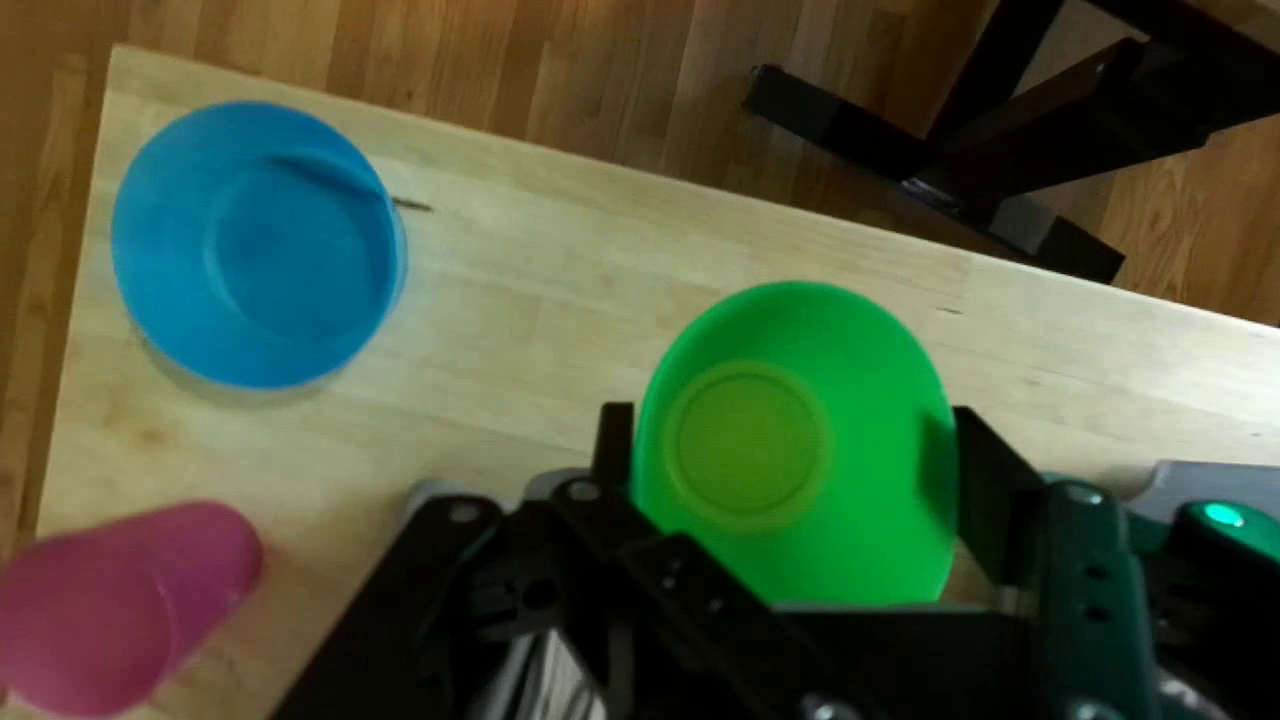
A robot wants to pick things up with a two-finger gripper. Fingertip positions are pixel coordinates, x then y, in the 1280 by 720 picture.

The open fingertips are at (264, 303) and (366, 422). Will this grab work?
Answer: Yes

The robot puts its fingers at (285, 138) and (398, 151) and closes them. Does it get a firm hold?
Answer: No

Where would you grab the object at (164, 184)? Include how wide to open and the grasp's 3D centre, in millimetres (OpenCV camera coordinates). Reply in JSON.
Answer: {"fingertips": [[281, 170], [282, 90]], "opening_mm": 34, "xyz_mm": [-160, -102, 322]}

